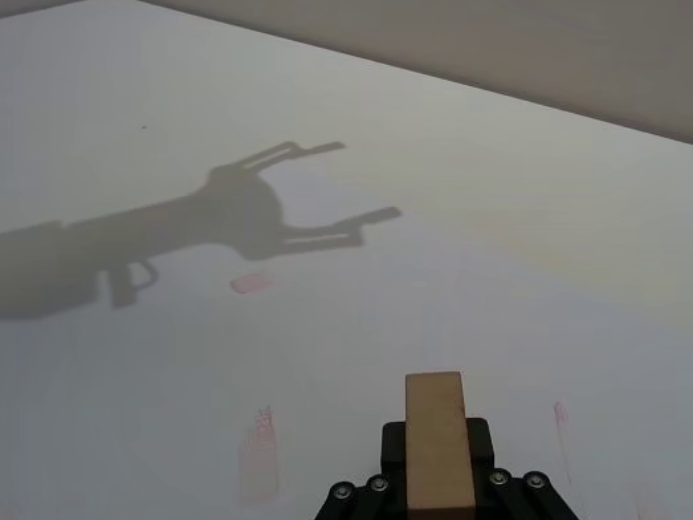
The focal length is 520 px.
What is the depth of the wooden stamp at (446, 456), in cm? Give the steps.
Actual span ≈ 1.8 cm
Edges: (405, 459), (471, 455)
Apparent span = √((471 − 405)² + (459 − 455)²) = 66 px
Distance from the camera = focal length × actual span / apparent span = 520 × 1.8 / 66 = 14.2 cm
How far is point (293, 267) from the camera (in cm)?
25.3
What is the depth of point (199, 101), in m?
0.393
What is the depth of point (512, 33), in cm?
37.6
